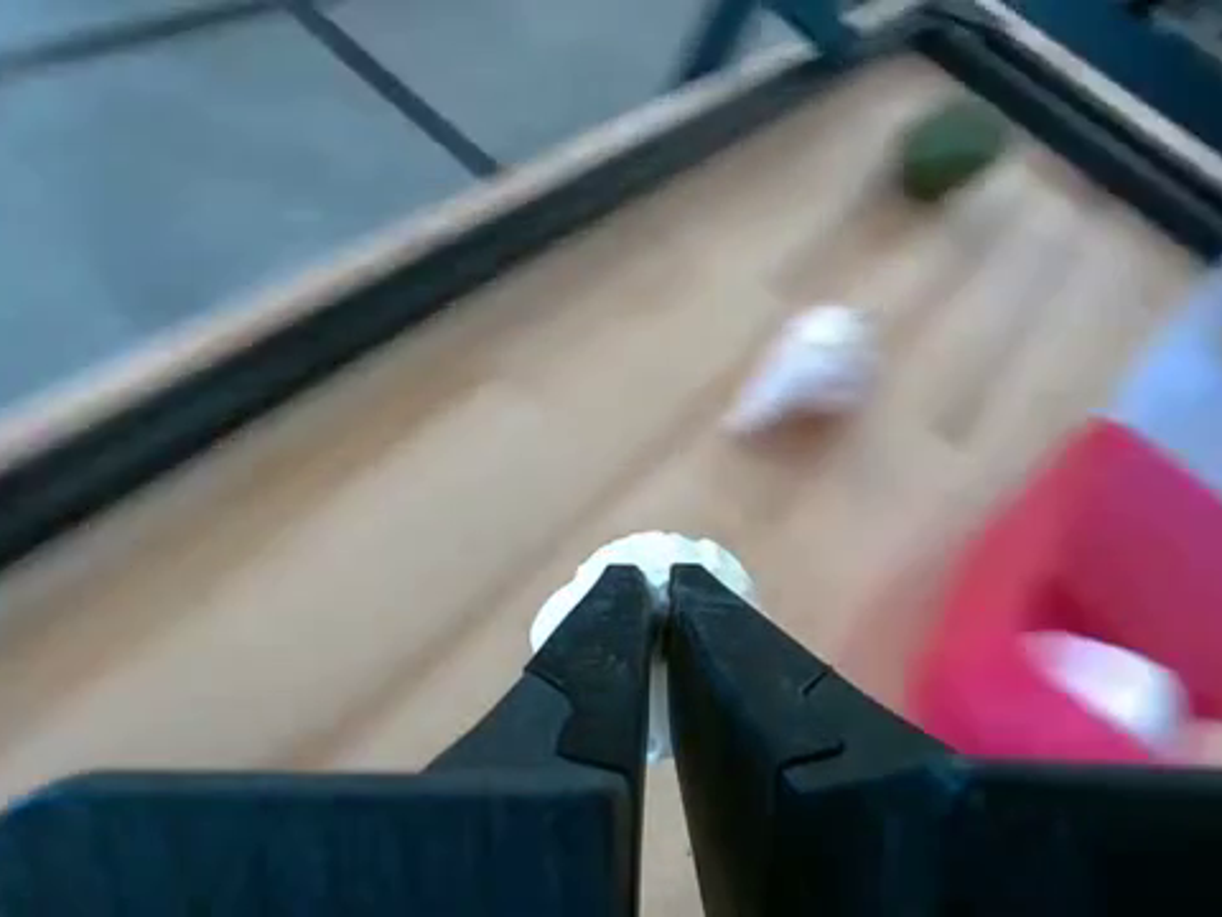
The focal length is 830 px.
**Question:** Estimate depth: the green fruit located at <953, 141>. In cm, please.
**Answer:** 44.8 centimeters

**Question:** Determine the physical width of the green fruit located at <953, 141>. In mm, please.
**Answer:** 41 millimeters

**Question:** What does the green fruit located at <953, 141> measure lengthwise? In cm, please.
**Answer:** 6.4 centimeters

